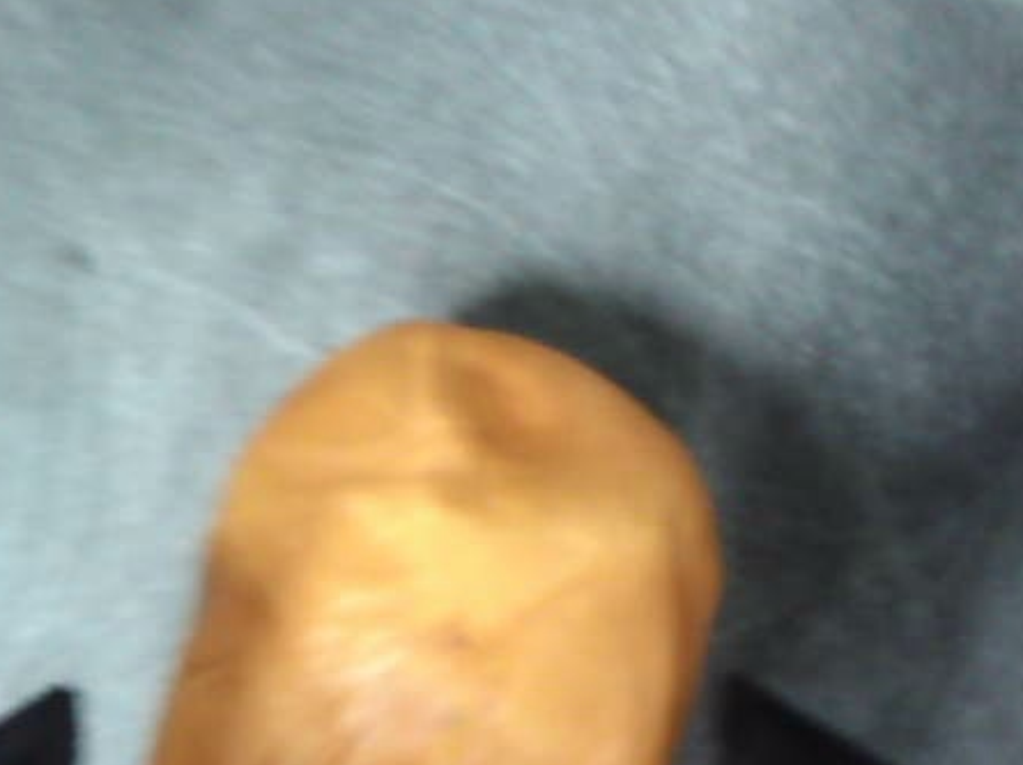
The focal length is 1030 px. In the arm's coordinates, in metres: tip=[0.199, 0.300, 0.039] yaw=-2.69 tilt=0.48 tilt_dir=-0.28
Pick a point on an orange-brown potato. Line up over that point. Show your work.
Orange-brown potato: pixel (435, 678)
Where the gripper would land: (404, 716)
Gap right in the picture: about 0.015 m
Gap up in the picture: about 0.014 m
Picture right, in the arm's axes = (cos(yaw), sin(yaw)) = (cos(-2.69), sin(-2.69)) = (-0.900, -0.436)
Picture up, in the arm's axes = (-sin(yaw), cos(yaw)) = (0.436, -0.900)
Move = gap right * picture right + gap up * picture up = 0.015 * (-0.900, -0.436) + 0.014 * (0.436, -0.900) = (-0.007, -0.019) m
Goal = tip + move = (0.199, 0.300) + (-0.007, -0.019) = (0.192, 0.281) m
Length of the move = sqrt((-0.007)^2 + (-0.019)^2) = 0.02025 m
Lined up before the move (within 0.02 m)? 0.02025 >= 0.02, so no
